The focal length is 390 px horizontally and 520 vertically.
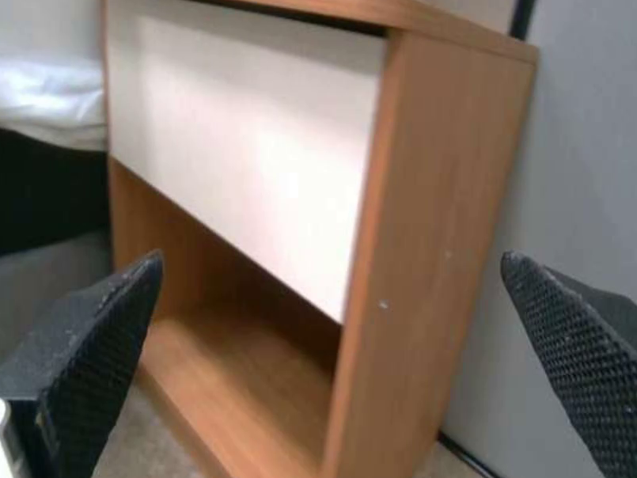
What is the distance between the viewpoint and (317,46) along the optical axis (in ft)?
0.844

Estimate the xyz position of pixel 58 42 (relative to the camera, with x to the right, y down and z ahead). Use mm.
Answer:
(-295, -168, 425)

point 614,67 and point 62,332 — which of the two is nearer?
point 62,332

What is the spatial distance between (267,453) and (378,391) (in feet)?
0.650

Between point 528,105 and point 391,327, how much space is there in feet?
0.927

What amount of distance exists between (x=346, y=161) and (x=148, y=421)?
1.423 ft

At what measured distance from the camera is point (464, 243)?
0.412 metres

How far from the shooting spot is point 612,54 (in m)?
0.402

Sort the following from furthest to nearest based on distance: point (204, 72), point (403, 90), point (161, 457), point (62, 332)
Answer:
point (161, 457)
point (204, 72)
point (403, 90)
point (62, 332)

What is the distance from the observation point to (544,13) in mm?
432

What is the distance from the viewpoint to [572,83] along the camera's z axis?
0.426 meters

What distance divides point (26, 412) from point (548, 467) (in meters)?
0.589

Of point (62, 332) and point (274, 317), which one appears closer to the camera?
point (62, 332)

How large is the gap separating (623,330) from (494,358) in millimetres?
478

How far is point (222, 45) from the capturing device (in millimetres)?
317

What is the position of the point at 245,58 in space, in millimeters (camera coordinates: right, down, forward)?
(-58, -105, 302)

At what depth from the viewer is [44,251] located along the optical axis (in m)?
0.483

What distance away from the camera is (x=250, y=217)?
33.2 centimetres

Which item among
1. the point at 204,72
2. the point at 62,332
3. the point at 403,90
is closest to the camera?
the point at 62,332

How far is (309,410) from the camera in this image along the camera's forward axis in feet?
1.718

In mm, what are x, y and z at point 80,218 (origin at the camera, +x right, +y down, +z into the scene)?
(-325, -21, 507)

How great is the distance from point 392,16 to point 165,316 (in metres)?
0.519

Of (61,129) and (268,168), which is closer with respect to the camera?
(268,168)
